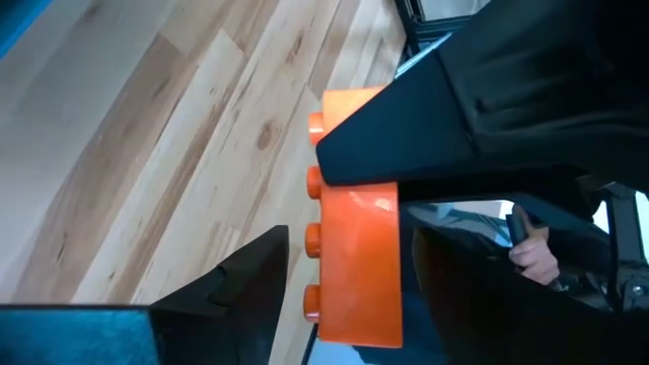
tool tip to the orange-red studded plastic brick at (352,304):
2 cm
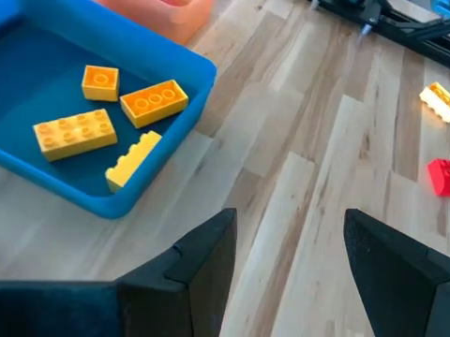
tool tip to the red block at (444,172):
36 cm
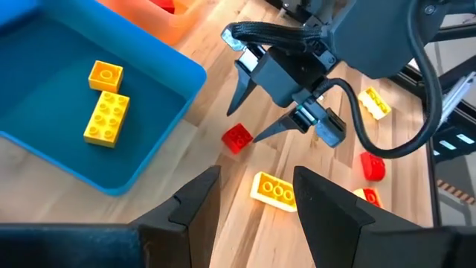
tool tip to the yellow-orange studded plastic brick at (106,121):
24 cm
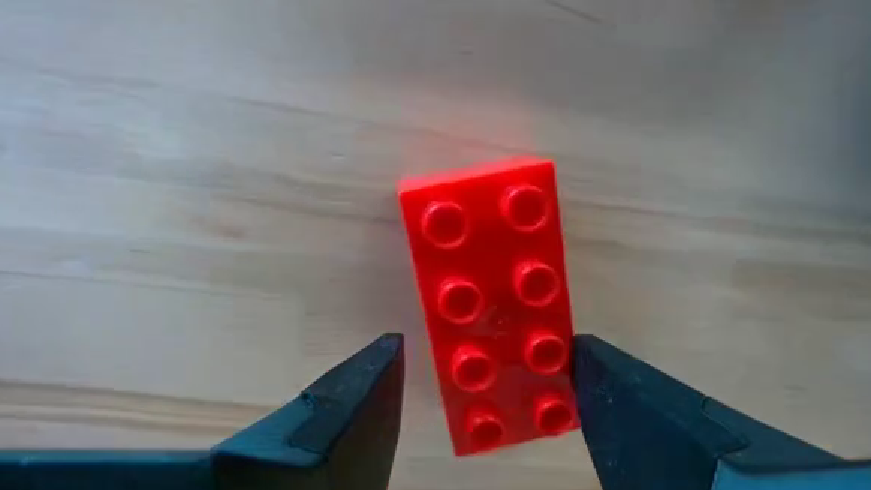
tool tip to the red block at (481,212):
3 cm
